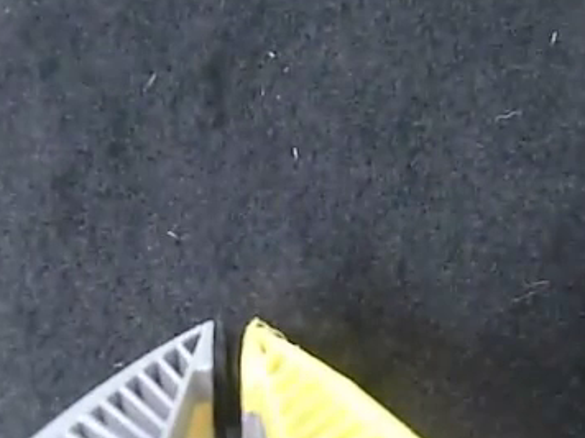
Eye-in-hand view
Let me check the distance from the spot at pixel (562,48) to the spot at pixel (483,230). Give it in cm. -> That's roughly 4 cm.
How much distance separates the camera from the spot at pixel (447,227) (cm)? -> Close to 13 cm.
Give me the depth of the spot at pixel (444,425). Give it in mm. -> It's about 128 mm away.
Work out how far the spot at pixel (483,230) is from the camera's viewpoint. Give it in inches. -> The camera is 5 in from the spot at pixel (483,230).
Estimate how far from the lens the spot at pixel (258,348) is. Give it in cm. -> The spot at pixel (258,348) sits about 12 cm away.
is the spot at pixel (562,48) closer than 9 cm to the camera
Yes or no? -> No.
